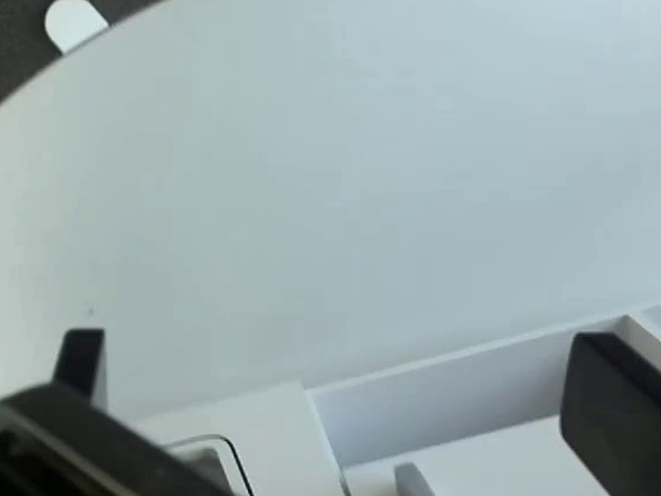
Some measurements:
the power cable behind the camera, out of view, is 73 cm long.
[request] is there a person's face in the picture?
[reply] no
[request] What depth does the camera see the round white table at <419, 131> at? Give it in centimeters. A rough figure will do.
[reply] around 70 cm
[request] What is the distance between the point at <451, 93> and the round white table at <419, 131>, measured point to point? Give it in centimeters. A rough figure will do.
[reply] around 4 cm
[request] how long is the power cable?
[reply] 73 cm
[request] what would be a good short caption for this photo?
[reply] gripper over a pale tabletop
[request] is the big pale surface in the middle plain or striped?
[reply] plain
[request] Not the pixel distance, the real one: how far is the point at <329, 15> from the point at <186, 431>? Give it in centimeters. A rough figure will do.
[reply] around 32 cm
